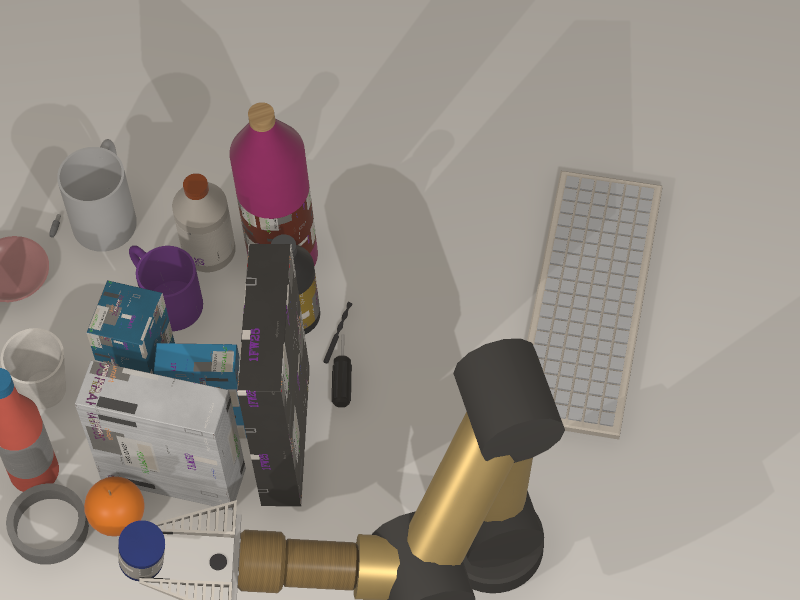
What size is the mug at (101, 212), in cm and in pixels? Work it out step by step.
True size ≈ 13.4 cm
Edges: (82, 148), (113, 249)
Apparent size = √((113 − 82)² + (249 − 148)²) = 106 px
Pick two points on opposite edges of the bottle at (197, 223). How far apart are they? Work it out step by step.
True size ≈ 6.4 cm
Edges: (177, 228), (229, 217)
Apparent size = √((229 − 177)² + (228 − 217)²) = 53 px
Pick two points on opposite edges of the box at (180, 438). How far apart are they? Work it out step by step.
True size ≈ 19.8 cm
Edges: (79, 417), (241, 452)
Apparent size = √((241 − 79)² + (452 − 417)²) = 166 px
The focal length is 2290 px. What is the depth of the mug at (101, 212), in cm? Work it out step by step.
Depth = focal length × true size ÷ apparent size = 2290 × 13.4 ÷ 106 = 289.5 cm
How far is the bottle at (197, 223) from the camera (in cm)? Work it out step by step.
Depth = focal length × true size ÷ apparent size = 2290 × 6.4 ÷ 53 = 276.5 cm
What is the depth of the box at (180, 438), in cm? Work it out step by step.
Depth = focal length × true size ÷ apparent size = 2290 × 19.8 ÷ 166 = 273.1 cm
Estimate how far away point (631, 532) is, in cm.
267.0
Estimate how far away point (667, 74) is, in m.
2.99
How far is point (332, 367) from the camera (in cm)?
278.0
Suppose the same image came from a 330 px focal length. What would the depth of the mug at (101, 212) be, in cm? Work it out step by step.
Depth = focal length × true size ÷ apparent size = 330 × 13.4 ÷ 106 = 41.7 cm
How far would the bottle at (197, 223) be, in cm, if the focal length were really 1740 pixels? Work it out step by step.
Depth = focal length × true size ÷ apparent size = 1740 × 6.4 ÷ 53 = 210.1 cm
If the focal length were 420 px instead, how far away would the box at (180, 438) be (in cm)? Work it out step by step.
Depth = focal length × true size ÷ apparent size = 420 × 19.8 ÷ 166 = 50.1 cm
